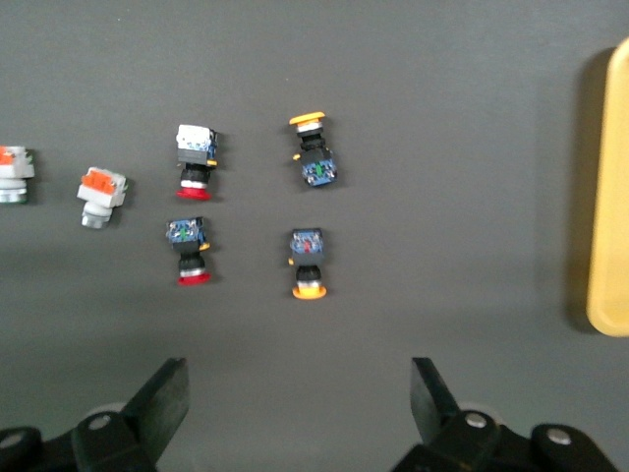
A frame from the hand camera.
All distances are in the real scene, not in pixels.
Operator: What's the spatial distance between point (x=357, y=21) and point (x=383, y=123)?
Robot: 11.0 centimetres
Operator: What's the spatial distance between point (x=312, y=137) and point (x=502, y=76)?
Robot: 21.9 centimetres
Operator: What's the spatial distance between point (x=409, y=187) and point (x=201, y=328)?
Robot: 30.5 centimetres
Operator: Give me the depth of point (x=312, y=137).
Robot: 40.2 centimetres
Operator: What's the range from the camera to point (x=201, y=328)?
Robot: 47.3 centimetres
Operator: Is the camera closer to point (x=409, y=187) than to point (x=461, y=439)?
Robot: No
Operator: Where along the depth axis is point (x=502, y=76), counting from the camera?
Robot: 41.0 centimetres
